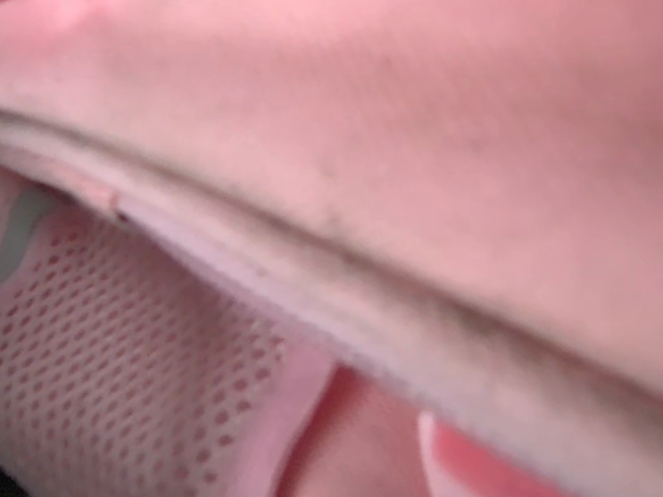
> What's the distance to the spot at <77, 104> from the camera position? (Unit: m)
0.066 m
> What's the distance to the spot at <196, 11> from the camera position? (Unit: m)
0.059 m
> What's the distance to the spot at <425, 86> from the camera position? (Unit: m)
0.048 m
> What's the distance to the spot at <87, 67> from the camera position? (Unit: m)
0.066 m
